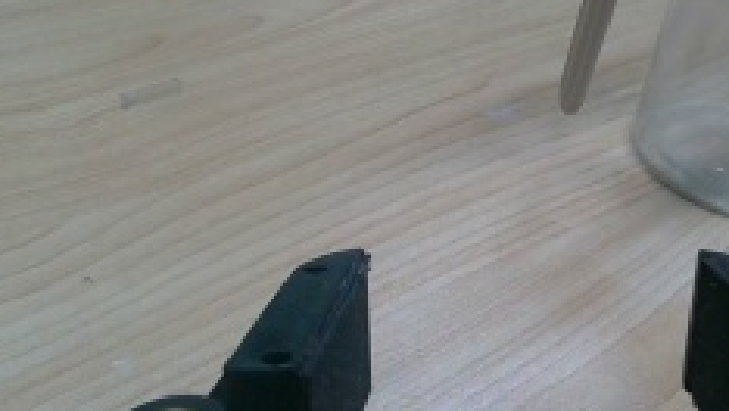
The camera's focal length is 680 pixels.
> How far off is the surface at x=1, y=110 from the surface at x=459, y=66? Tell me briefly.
It comes to 16.2 cm.
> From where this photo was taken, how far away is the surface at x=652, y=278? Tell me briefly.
Approximately 18.3 cm.
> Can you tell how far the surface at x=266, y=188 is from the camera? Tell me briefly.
Depth: 21.5 cm.
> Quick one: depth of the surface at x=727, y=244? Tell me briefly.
About 19.5 cm.
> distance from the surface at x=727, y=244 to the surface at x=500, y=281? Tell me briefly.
It comes to 7.6 cm.
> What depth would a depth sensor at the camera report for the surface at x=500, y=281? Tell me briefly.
Maybe 18.3 cm.
